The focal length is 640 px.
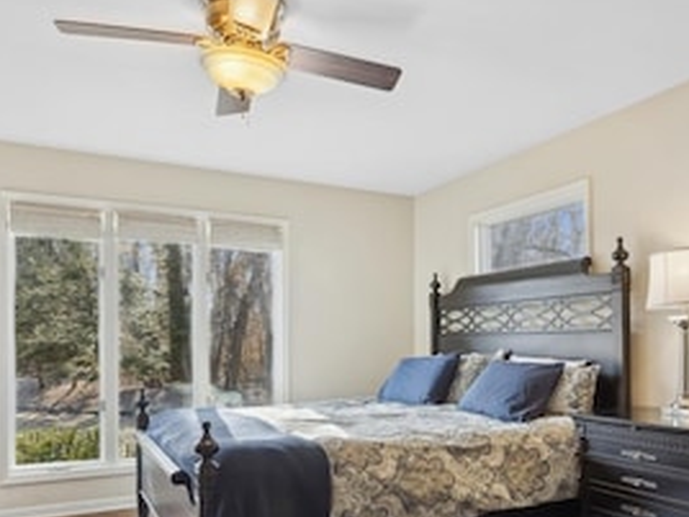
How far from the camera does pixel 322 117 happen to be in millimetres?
4130

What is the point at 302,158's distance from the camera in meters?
4.98

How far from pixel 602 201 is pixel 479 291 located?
4.02 feet

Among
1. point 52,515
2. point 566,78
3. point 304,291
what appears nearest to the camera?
point 566,78

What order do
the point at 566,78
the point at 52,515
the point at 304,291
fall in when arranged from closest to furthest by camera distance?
the point at 566,78
the point at 52,515
the point at 304,291

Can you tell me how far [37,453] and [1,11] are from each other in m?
3.00

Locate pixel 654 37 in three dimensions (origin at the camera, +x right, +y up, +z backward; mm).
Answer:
(1436, 989, -2909)

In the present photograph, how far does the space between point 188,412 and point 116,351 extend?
4.22ft

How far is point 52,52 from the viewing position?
3394mm

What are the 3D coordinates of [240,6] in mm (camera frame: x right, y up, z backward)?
(-328, 841, -2415)

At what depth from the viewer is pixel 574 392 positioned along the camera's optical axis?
3412mm

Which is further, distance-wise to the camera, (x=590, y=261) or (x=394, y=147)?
(x=394, y=147)

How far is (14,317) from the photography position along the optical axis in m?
4.70

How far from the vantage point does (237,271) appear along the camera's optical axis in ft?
17.6

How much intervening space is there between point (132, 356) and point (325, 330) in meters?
1.53

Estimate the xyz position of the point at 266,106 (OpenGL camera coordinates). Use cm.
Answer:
(-41, 85, -399)

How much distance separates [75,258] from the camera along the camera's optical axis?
4907 millimetres

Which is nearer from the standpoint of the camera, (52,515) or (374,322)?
(52,515)

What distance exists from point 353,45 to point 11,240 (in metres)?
2.92

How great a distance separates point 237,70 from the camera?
268 cm

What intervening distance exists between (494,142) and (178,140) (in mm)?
2154

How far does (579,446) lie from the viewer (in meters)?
3.04
